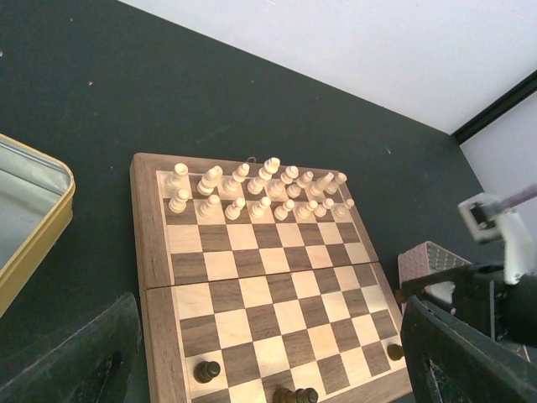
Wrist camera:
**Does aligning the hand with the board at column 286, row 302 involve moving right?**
Yep

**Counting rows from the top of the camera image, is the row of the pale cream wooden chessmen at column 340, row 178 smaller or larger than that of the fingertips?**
Smaller

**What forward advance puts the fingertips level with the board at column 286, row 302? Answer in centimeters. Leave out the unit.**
18.0

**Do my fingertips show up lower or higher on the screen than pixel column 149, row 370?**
Higher

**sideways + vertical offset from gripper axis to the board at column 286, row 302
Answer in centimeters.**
right by 1.3, down by 15.8

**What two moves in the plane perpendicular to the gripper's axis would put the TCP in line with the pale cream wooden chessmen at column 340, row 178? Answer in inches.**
right by 3.4, down by 3.2

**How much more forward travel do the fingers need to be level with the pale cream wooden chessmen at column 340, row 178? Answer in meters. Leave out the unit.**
0.327

